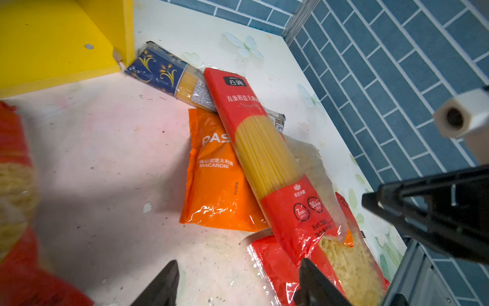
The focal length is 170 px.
Q: If a finger tracing straight across the picture must touch the red spaghetti pack at (264, 156) before the dark-blue pack at (158, 69), does it start from the left or right?
A: right
Q: Where would you grab the dark-blue pack at (158, 69), its right or left side, to pull it out toward the nearest side edge of the image?
A: left
Q: Reading the photo row by row from the top, which of the dark-blue pack at (158, 69) or the red spaghetti pack at (264, 156) would you reach first?
A: the dark-blue pack
